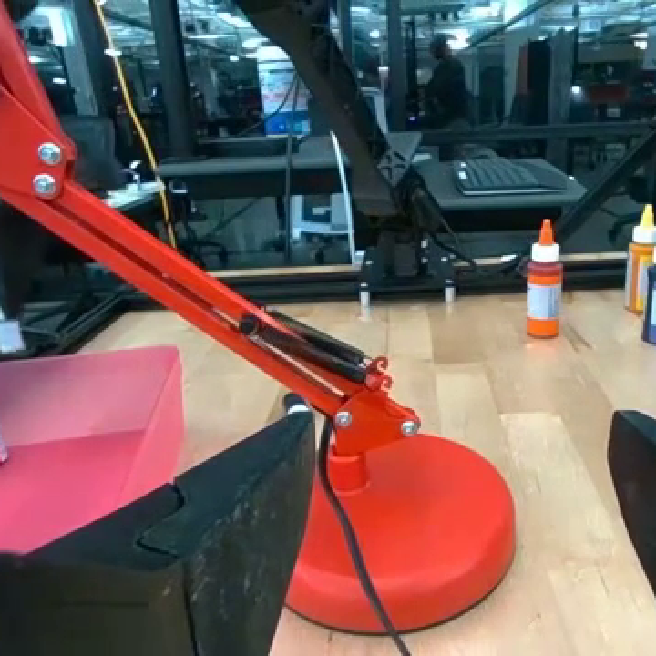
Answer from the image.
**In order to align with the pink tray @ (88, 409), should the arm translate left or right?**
Left

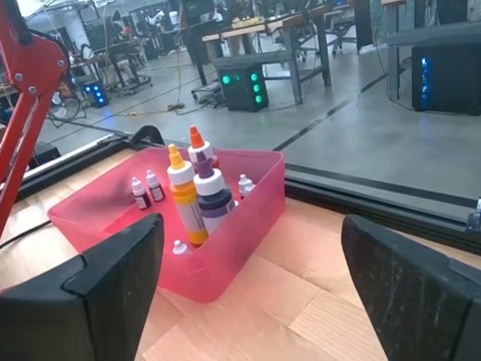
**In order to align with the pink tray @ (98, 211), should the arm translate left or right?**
Left

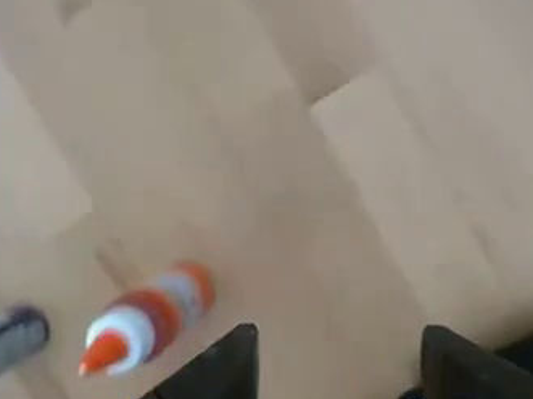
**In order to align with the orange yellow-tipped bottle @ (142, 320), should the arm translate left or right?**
Left

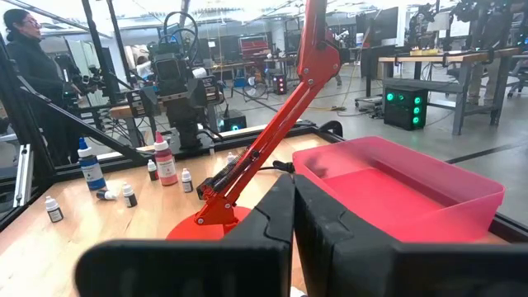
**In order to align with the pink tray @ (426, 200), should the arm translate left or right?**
Right

